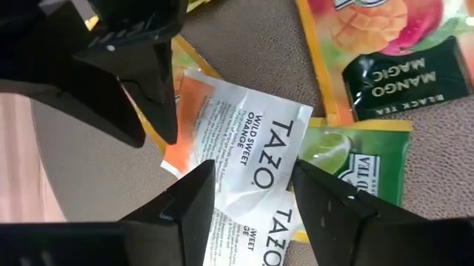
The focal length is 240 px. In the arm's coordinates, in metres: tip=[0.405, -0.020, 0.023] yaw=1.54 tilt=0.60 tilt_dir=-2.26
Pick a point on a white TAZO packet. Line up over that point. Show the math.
White TAZO packet: pixel (242, 125)
Where the gripper would land: (263, 171)
Offset right in the image ≈ -0.010 m
Offset up in the image ≈ 0.022 m
Image right, in the arm's axes = (cos(yaw), sin(yaw)) = (cos(1.54), sin(1.54)) = (0.031, 1.000)
Image up, in the arm's axes = (-sin(yaw), cos(yaw)) = (-1.000, 0.031)
Move = offset right × image right + offset up × image up = -0.010 × (0.031, 1.000) + 0.022 × (-1.000, 0.031) = (-0.022, -0.009) m
New position = tip + move = (0.405, -0.020) + (-0.022, -0.009) = (0.383, -0.029) m
Length of the move = √((-0.022)² + (-0.009)²) = 0.024 m
Lined up to begin with (within 0.02 m)? 0.024 ≥ 0.02, so no
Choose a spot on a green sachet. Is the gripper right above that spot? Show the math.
Green sachet: pixel (358, 151)
Where the gripper would land: (263, 171)
Offset right in the image ≈ 0.040 m
Offset up in the image ≈ 0.009 m
Image right, in the arm's axes = (cos(yaw), sin(yaw)) = (cos(1.54), sin(1.54)) = (0.031, 1.000)
Image up, in the arm's axes = (-sin(yaw), cos(yaw)) = (-1.000, 0.031)
Move = offset right × image right + offset up × image up = 0.040 × (0.031, 1.000) + 0.009 × (-1.000, 0.031) = (-0.008, 0.040) m
New position = tip + move = (0.405, -0.020) + (-0.008, 0.040) = (0.397, 0.020) m
Length of the move = √((-0.008)² + 0.040²) = 0.041 m
Lined up (within 0.02 m)? 0.041 ≥ 0.02, so no
